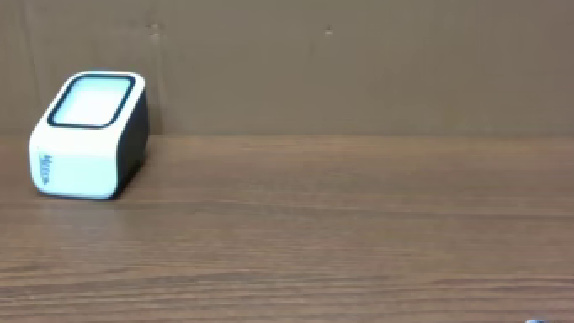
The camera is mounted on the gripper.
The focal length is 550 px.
> please estimate depth for the spot at (258, 128)
Give it in centimetres.
63.9 cm
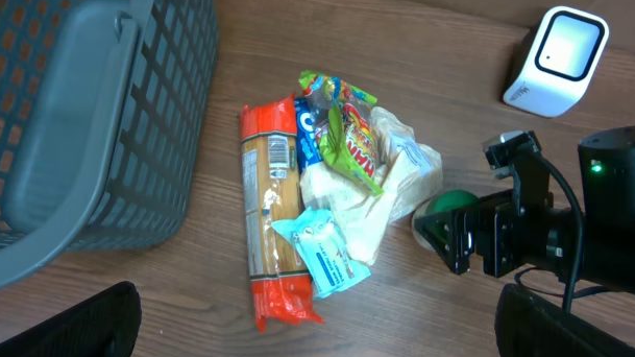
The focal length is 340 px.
> please estimate depth for the spot at (219, 144)
Give it in centimetres.
49.0 cm
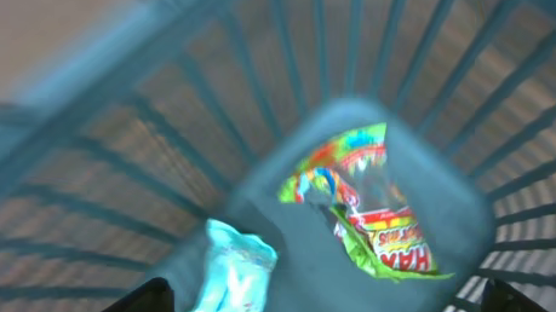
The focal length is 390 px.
> please estimate depth for the spot at (469, 116)
Give it in centimetres.
32.5 cm
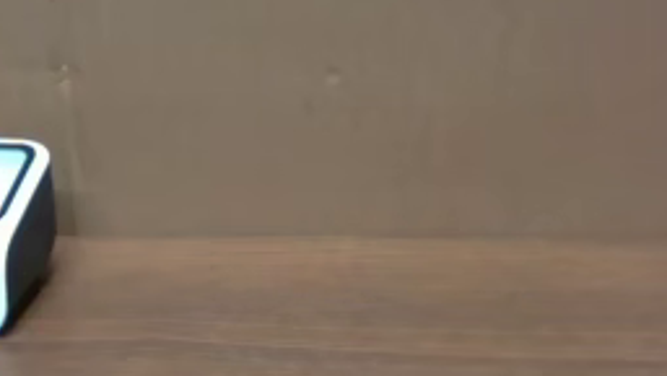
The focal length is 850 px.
> please estimate depth for the spot at (219, 130)
Give it in centimetres.
60.9 cm
